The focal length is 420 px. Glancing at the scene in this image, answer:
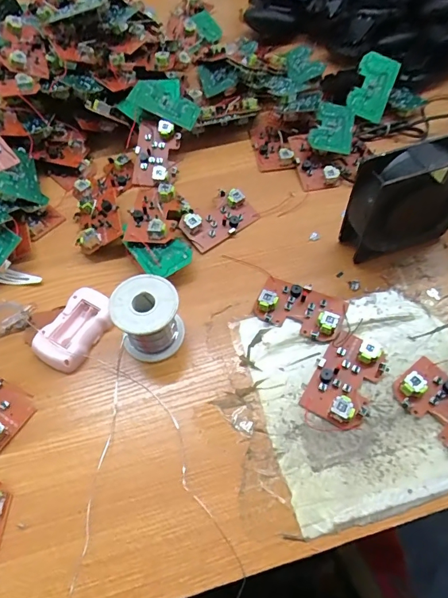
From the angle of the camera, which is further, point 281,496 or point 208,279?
point 208,279

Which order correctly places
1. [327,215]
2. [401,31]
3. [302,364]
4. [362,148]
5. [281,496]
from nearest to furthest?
[281,496] → [302,364] → [327,215] → [362,148] → [401,31]

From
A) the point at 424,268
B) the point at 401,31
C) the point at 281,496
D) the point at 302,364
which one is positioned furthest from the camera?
the point at 401,31

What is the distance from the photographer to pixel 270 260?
1.588 ft

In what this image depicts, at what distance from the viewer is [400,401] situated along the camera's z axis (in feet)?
1.271

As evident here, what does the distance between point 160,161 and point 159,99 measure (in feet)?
0.290

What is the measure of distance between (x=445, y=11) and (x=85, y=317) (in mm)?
762

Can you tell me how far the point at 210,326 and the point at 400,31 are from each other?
647 millimetres

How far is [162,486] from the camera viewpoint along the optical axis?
0.357 m

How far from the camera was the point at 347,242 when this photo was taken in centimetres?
49.7

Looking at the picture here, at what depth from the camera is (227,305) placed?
455 mm

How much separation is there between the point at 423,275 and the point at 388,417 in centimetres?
17.5

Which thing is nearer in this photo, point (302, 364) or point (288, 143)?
point (302, 364)

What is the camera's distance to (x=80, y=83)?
57.0 cm

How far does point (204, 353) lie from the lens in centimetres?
42.3

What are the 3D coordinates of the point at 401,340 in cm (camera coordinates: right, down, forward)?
(17.9, 4.2, 42.2)

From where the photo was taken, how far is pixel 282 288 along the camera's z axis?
0.459m

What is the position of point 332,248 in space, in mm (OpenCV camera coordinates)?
(129, -60, 496)

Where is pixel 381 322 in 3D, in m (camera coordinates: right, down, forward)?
(0.163, 0.024, 0.434)

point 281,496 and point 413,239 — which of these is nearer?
point 281,496

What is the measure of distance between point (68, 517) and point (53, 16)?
0.637 m

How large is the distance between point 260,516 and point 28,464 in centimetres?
20.7

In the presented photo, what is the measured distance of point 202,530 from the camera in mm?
337
